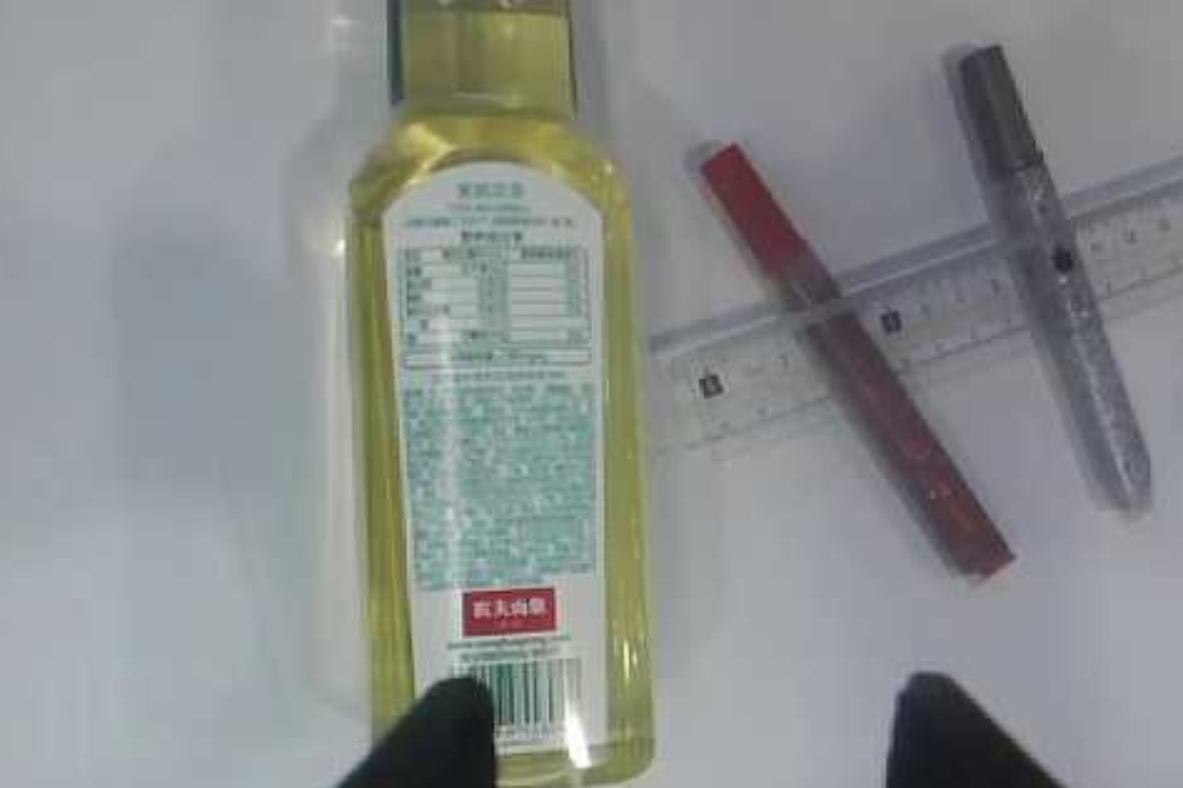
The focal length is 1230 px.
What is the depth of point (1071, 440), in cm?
33.5
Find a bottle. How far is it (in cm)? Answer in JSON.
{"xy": [485, 405], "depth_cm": 24.4}
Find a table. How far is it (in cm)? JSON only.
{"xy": [98, 377], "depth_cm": 29.1}
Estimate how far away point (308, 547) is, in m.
0.298
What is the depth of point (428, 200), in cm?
24.5
